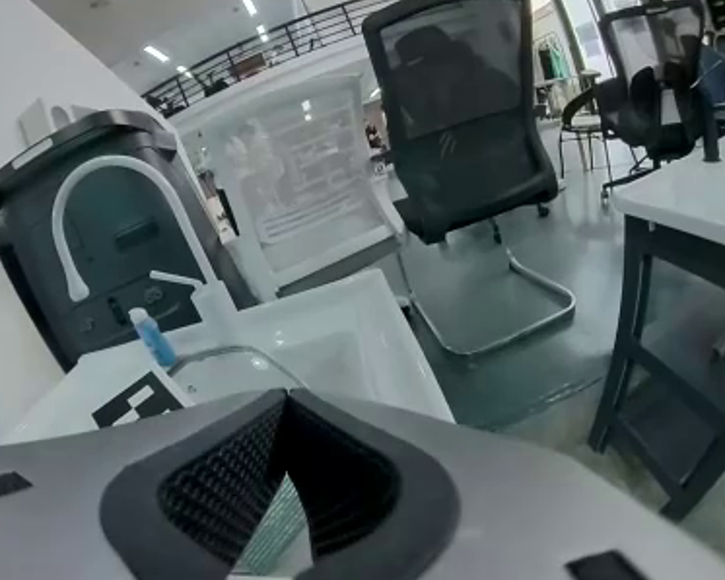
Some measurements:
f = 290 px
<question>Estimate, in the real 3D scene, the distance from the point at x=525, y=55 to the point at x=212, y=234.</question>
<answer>41.0 in</answer>
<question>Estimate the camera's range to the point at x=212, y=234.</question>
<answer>31.7 in</answer>
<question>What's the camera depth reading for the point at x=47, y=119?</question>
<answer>36.1 in</answer>
